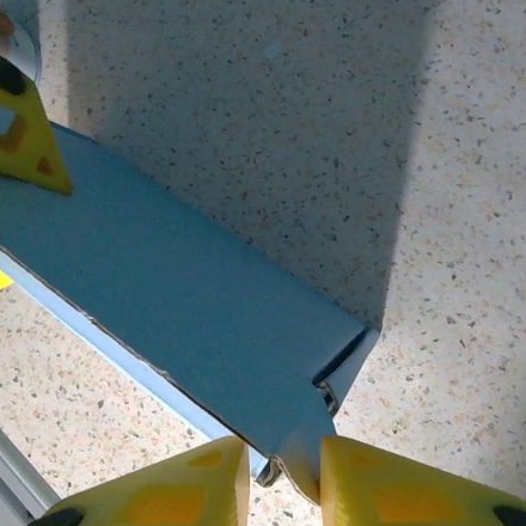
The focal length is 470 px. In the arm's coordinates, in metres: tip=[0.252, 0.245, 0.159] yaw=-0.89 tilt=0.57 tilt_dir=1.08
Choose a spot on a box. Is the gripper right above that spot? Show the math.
Box: pixel (169, 293)
Where the gripper would land: (283, 459)
Error right in the picture: about -0.037 m
Error up in the picture: about 0.035 m
Picture right, in the arm's axes = (cos(yaw), sin(yaw)) = (cos(-0.89), sin(-0.89)) = (0.629, -0.777)
Picture up, in the arm's axes = (-sin(yaw), cos(yaw)) = (0.777, 0.629)
Move = error right * picture right + error up * picture up = -0.037 * (0.629, -0.777) + 0.035 * (0.777, 0.629) = (0.004, 0.051) m
Target = tip + move = (0.252, 0.245) + (0.004, 0.051) = (0.256, 0.296) m
Distance to move = sqrt(0.004^2 + 0.051^2) = 0.051 m
Lined up (within 0.02 m)? 0.051 >= 0.02, so no
